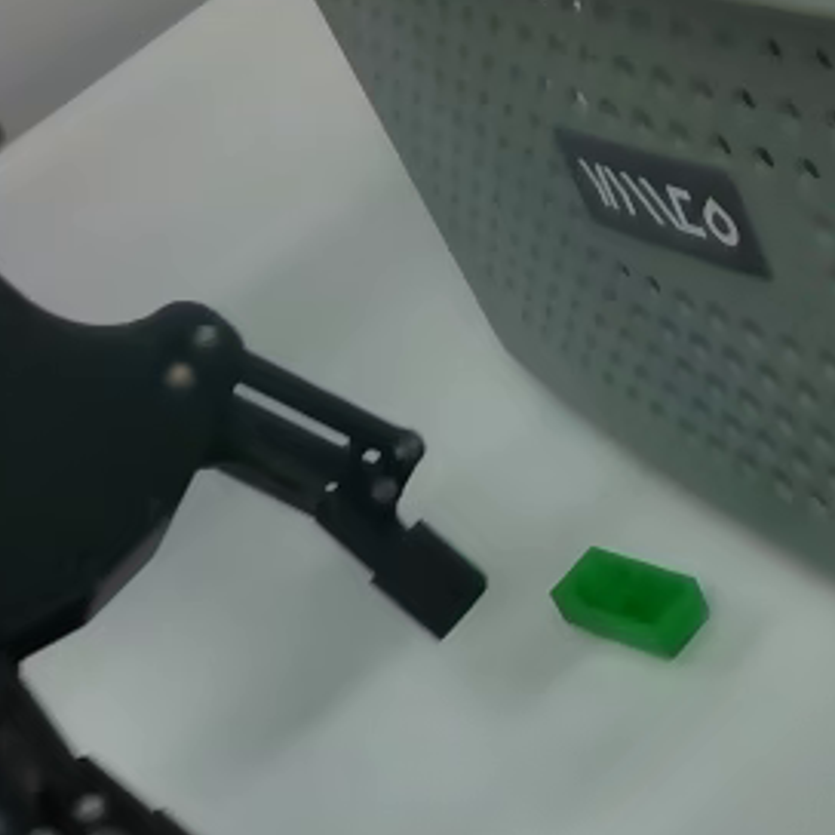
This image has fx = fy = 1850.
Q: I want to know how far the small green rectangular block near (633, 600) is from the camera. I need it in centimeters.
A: The estimated depth of the small green rectangular block near (633, 600) from the camera is 39.1cm.
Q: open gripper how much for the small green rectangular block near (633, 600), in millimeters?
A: The small green rectangular block near (633, 600) is approximately 18mm in width.
